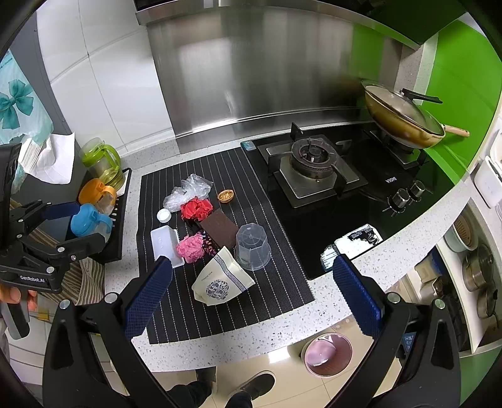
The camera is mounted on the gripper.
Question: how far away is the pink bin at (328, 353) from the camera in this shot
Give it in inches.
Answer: I'd estimate 26.8 inches.

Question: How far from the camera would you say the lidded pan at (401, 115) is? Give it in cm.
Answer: About 35.9 centimeters from the camera.

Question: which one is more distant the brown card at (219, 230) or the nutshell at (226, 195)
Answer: The nutshell.

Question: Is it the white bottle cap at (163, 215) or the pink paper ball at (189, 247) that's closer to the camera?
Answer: The closer one is the pink paper ball.

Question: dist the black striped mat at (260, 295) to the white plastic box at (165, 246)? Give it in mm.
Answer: Somewhere around 187 millimeters.

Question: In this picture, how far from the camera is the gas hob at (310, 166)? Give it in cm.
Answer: The camera is 41.7 centimeters from the gas hob at (310, 166).

